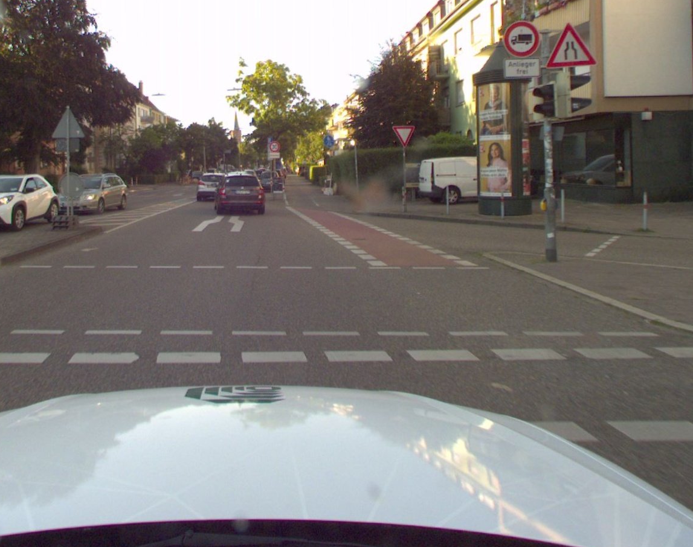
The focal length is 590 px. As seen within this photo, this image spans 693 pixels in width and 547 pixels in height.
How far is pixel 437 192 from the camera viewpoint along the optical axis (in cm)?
2375

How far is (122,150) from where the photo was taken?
64382 mm

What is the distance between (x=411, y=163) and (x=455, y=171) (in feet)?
13.7

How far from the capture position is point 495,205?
19121mm

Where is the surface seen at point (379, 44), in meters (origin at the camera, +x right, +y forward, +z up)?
(2.21, 38.66, 15.12)

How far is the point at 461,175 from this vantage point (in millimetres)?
23874

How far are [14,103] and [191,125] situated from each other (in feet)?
126

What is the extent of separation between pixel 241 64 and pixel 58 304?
43.3 m

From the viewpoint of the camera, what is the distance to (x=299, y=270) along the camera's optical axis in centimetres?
925

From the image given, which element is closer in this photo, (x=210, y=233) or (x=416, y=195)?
(x=210, y=233)

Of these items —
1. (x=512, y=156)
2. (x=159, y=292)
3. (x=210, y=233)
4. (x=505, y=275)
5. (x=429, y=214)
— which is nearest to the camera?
(x=159, y=292)

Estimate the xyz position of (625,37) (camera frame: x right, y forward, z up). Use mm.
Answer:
(8890, 20299, 7689)

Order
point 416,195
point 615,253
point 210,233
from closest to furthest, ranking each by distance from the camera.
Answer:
point 615,253, point 210,233, point 416,195

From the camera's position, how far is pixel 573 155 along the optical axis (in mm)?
27114

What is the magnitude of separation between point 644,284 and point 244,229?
378 inches

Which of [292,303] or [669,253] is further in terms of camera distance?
[669,253]

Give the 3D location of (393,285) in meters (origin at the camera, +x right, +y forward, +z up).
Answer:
(0.55, 8.31, -0.13)

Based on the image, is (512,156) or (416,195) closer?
(512,156)

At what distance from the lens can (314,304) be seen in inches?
271

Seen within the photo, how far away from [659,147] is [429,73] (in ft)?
61.4

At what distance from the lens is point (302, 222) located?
1816 cm

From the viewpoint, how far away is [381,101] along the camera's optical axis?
36.9 meters

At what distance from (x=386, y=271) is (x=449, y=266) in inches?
48.9
